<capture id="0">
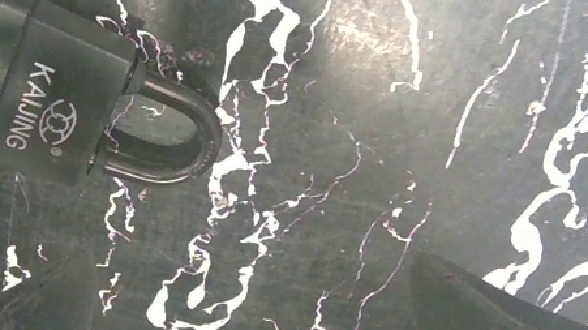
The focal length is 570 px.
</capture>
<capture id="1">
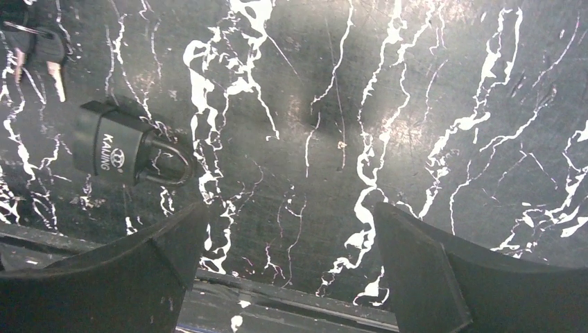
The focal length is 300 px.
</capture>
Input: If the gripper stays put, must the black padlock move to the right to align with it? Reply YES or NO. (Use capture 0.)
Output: YES
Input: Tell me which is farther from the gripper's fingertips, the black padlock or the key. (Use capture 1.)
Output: the key
